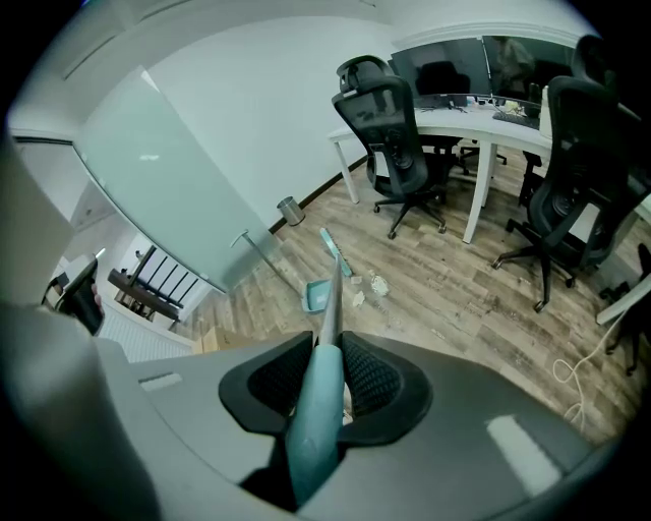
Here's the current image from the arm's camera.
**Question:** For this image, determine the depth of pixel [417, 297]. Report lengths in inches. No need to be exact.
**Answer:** approx. 32 inches

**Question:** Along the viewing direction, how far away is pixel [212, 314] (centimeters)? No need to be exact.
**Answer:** approx. 147 centimeters

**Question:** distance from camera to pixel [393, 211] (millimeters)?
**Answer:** approx. 1334 millimeters

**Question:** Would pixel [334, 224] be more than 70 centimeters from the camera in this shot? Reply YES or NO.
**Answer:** YES

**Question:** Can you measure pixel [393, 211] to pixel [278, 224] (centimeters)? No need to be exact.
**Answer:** approx. 141 centimeters

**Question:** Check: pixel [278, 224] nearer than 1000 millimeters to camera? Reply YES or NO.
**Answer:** NO

